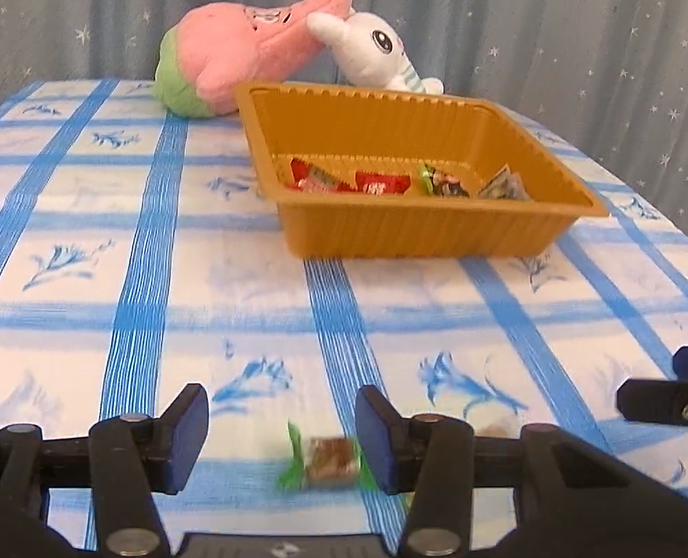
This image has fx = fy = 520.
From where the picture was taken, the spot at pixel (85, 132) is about 47 centimeters away.
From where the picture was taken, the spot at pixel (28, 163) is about 40 centimeters away.
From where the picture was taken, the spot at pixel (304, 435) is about 23 centimeters away.
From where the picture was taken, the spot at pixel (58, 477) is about 8 centimeters away.
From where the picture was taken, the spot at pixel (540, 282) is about 37 centimeters away.
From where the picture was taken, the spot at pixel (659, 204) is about 110 centimeters away.
